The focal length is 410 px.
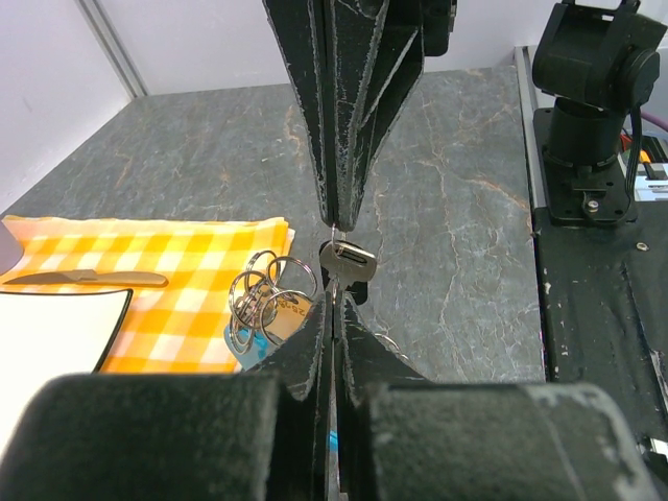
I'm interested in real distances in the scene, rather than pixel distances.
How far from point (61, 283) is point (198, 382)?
0.501m

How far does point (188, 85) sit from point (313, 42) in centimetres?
78.2

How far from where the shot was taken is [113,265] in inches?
17.51

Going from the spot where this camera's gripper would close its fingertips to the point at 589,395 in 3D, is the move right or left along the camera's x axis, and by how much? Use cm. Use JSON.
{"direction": "right", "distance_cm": 2.2}

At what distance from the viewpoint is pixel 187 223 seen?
46.9cm

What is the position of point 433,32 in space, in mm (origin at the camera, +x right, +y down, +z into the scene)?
(38, -88, 163)

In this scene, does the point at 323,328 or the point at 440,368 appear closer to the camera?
the point at 323,328

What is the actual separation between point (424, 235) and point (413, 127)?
20.1 centimetres

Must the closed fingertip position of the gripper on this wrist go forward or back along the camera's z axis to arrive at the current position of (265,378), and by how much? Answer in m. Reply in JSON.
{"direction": "back", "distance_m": 0.114}

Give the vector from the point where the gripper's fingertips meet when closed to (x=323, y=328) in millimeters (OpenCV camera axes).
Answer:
(-3, 2, -40)

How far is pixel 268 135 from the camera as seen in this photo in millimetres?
592

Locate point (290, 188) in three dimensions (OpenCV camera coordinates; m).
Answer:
(-0.059, -0.076, 0.490)

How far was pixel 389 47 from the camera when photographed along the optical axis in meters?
0.151

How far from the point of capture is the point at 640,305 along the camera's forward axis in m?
0.300

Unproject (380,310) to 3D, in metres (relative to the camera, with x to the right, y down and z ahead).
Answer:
(0.034, 0.050, 0.345)

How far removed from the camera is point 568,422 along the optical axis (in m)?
0.031

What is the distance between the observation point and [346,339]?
0.101 meters

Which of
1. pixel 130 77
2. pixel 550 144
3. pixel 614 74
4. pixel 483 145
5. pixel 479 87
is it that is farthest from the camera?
pixel 130 77

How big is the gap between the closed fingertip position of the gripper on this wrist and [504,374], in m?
0.195

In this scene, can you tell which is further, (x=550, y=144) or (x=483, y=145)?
(x=483, y=145)

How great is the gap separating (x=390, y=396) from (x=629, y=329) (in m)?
0.332

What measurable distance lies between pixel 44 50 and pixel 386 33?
0.756 m

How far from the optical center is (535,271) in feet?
1.127

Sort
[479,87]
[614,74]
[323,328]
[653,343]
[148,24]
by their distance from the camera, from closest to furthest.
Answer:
[323,328] → [653,343] → [614,74] → [479,87] → [148,24]

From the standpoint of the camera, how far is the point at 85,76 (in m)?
0.732

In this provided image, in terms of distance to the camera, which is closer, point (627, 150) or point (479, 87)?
point (627, 150)

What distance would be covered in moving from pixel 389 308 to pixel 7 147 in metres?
0.643
